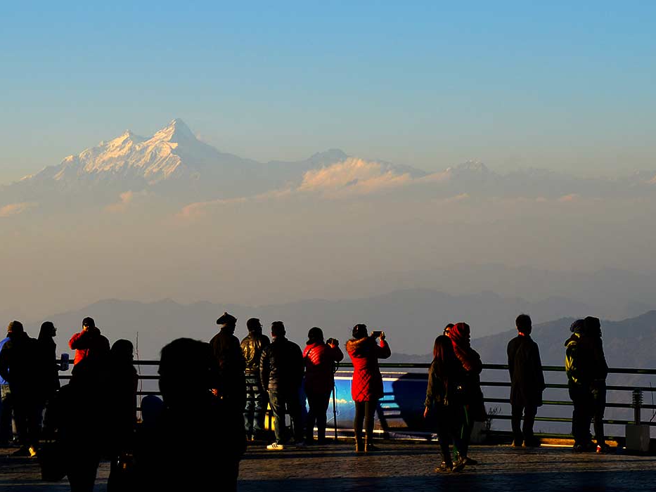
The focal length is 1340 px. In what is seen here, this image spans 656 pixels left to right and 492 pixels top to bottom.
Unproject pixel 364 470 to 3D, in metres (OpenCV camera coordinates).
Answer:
(0.44, 2.73, 16.21)

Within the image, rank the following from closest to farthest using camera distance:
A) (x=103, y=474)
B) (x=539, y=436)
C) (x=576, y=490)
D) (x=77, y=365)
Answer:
(x=77, y=365), (x=576, y=490), (x=103, y=474), (x=539, y=436)

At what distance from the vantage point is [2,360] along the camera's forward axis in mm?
18364

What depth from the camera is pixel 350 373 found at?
21608mm

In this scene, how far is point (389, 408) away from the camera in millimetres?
21136

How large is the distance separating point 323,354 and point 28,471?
4.91 m

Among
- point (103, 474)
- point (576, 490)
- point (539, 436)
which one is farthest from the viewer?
point (539, 436)

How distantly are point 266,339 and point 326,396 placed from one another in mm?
1345

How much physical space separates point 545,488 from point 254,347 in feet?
21.0

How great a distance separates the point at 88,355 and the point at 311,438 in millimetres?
9227

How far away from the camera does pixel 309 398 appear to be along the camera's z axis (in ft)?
65.3

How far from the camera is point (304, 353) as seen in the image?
20177mm

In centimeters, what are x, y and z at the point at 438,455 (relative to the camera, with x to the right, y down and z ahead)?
(153, 292, 1851)

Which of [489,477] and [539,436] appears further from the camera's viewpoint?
[539,436]

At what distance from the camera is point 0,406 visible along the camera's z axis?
21.8 meters

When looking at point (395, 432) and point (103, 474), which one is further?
point (395, 432)

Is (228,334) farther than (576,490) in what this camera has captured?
Yes

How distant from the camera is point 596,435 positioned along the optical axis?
755 inches

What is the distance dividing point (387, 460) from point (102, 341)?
17.7 feet

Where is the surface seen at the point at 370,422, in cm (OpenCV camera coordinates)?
(59, 246, 1858)

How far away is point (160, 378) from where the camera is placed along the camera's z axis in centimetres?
591

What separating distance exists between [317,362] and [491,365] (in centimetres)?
307

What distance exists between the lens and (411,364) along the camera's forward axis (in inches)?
864
